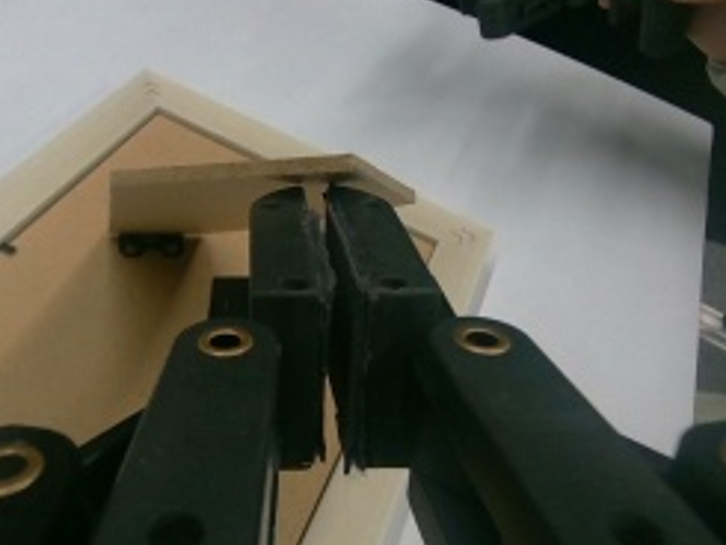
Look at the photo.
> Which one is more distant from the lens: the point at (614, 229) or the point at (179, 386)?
The point at (614, 229).
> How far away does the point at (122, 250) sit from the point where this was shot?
25.0 cm.
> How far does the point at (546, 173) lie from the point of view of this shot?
40.1 cm.
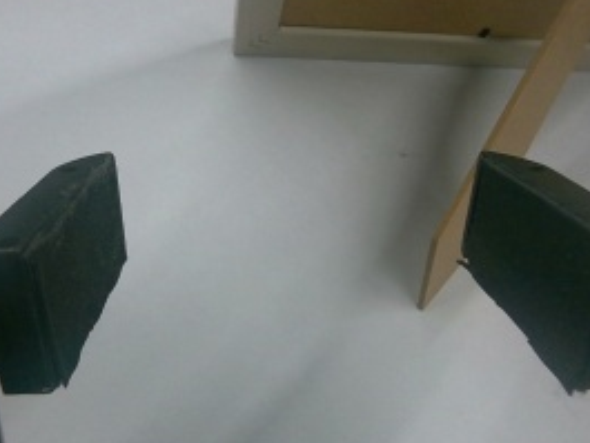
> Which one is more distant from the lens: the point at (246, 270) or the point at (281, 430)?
The point at (246, 270).
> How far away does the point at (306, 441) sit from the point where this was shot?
15.4 cm.
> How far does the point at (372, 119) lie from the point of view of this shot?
25.5 cm.
